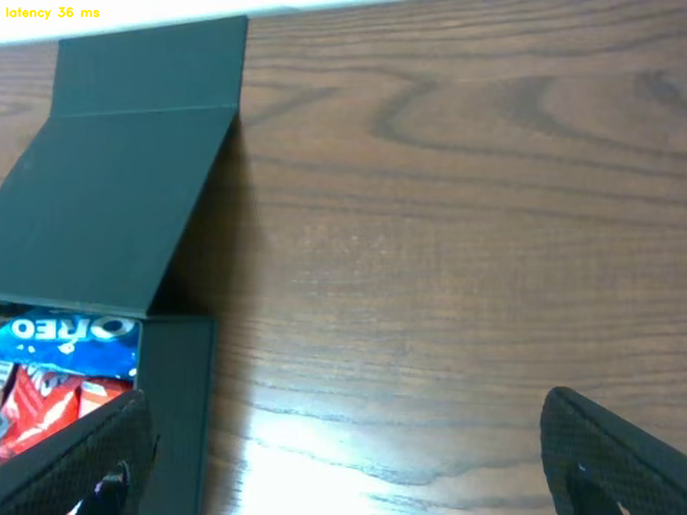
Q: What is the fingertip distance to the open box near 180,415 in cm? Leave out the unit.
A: 26.2
